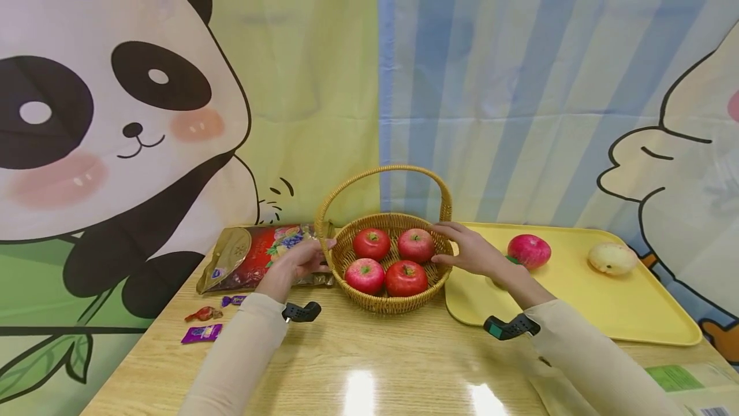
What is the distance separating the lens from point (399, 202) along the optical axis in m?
0.657

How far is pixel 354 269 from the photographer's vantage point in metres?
0.517

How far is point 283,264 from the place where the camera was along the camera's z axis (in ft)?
1.558

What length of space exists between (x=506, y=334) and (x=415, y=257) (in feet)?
0.750

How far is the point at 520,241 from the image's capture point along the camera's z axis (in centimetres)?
58.4

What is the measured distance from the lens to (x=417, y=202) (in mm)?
654

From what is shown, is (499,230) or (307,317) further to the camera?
(499,230)

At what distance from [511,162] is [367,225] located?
14.13 inches

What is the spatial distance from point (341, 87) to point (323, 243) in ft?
1.035

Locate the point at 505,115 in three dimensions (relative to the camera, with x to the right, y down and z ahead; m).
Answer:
(0.256, -0.199, 0.520)

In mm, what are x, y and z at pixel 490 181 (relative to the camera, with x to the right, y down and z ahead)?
(275, -71, 628)

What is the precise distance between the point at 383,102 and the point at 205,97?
343mm

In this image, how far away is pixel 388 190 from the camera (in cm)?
64.4

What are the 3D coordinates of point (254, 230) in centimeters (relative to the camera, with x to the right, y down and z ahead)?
(-29.3, 6.2, 67.2)

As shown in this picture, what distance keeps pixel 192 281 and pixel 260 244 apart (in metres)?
0.161

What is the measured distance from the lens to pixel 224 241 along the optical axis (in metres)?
0.654

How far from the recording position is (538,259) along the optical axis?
544mm

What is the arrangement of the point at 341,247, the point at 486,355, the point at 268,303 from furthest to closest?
the point at 341,247 > the point at 486,355 > the point at 268,303

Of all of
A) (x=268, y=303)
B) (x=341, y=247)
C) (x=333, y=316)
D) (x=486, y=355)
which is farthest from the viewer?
(x=341, y=247)

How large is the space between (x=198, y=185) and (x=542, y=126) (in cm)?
74.0

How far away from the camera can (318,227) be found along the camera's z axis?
448 mm

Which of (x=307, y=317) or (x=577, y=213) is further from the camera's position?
(x=577, y=213)

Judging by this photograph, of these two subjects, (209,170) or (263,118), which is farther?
(209,170)
